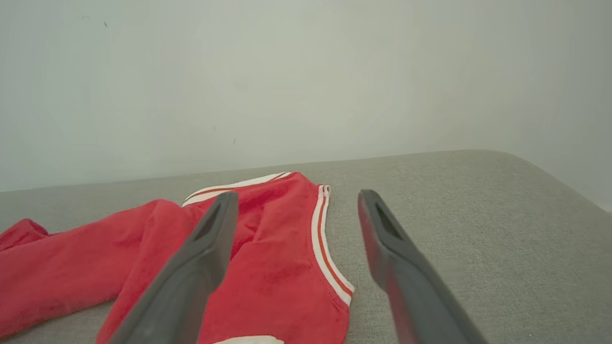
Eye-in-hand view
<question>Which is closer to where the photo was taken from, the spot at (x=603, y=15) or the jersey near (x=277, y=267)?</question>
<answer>jersey near (x=277, y=267)</answer>
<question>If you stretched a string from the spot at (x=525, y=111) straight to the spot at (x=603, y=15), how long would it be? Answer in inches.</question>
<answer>7.8</answer>
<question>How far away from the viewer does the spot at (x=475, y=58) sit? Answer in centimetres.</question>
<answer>55.7</answer>
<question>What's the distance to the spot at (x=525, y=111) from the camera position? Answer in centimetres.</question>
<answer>59.3</answer>
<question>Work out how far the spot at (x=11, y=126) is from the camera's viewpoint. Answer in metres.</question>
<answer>0.619</answer>
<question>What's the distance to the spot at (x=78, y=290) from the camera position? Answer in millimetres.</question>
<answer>239</answer>
